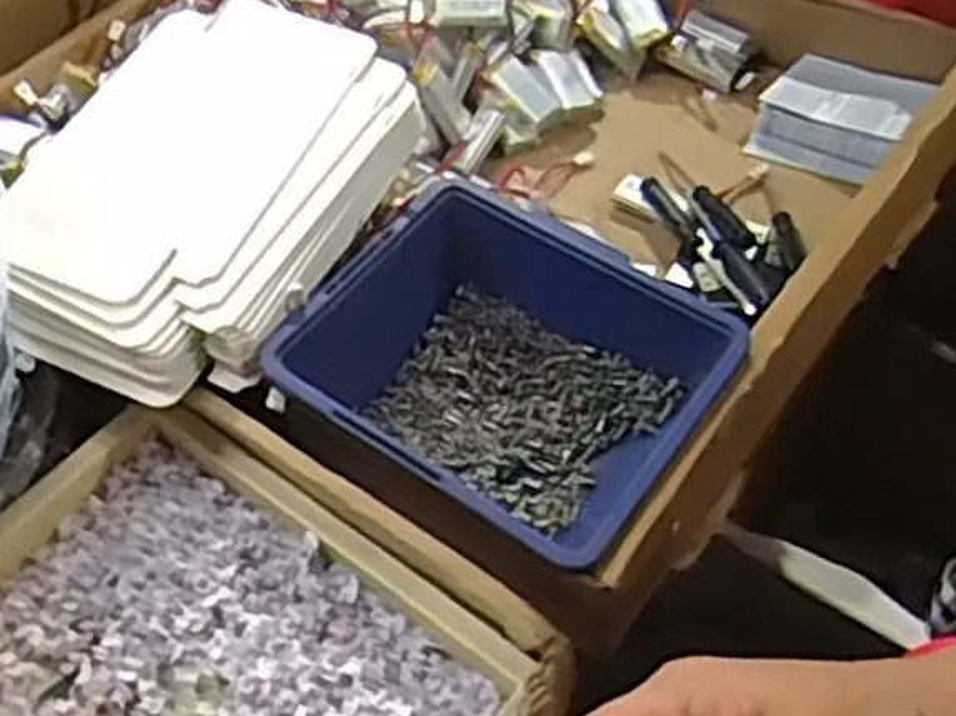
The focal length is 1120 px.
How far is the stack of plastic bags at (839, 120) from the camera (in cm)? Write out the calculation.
Edges: (758, 98), (903, 139)
True size ≈ 7.3 cm
Size in pixels = √((903 - 758)² + (139 - 98)²) = 151 px
Depth = focal length · true size / size in pixels = 1120 · 7.3 / 151 = 54.1 cm
